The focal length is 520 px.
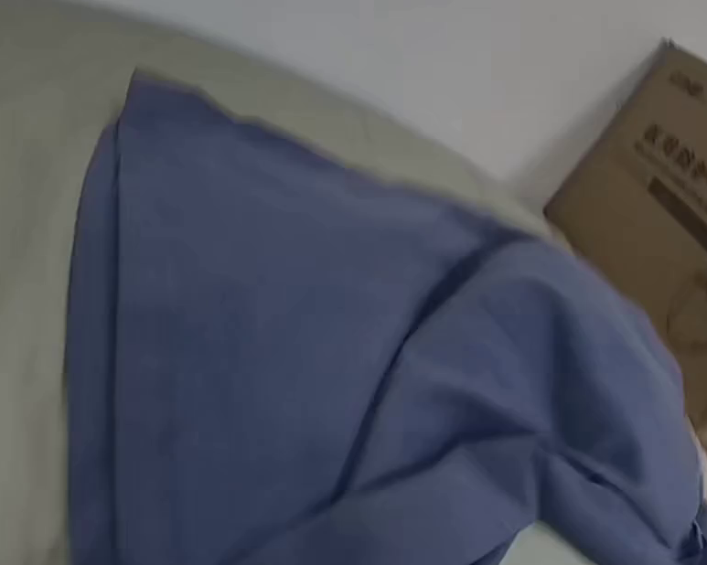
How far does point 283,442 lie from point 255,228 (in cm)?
12.5

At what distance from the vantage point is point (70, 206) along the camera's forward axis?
214 mm

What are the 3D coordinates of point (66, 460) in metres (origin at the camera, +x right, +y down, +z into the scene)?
(-0.082, 0.049, 0.126)

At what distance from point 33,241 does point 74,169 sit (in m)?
0.072

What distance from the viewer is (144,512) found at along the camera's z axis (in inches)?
5.06

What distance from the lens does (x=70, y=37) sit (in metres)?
0.435

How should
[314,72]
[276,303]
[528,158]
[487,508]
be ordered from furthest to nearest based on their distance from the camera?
[528,158] → [314,72] → [276,303] → [487,508]

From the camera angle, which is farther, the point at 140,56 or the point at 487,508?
the point at 140,56

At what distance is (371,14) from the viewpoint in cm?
84.2

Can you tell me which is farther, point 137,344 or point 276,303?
point 276,303

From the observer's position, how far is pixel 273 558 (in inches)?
5.61

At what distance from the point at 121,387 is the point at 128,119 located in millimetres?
216

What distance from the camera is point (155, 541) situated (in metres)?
0.124

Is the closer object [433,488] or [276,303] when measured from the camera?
[433,488]

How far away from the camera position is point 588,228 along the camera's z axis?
3.302 feet

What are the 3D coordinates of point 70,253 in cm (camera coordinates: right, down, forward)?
(-11.2, -1.7, 19.1)

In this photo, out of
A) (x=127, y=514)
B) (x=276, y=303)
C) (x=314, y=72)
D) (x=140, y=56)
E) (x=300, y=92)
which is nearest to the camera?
(x=127, y=514)

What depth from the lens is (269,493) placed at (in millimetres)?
160

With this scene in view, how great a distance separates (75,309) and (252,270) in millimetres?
89

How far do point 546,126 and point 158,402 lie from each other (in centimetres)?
105.1

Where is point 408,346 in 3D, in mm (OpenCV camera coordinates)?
(27, 30, 256)

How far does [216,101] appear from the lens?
43.8cm

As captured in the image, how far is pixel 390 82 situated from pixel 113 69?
0.616 meters
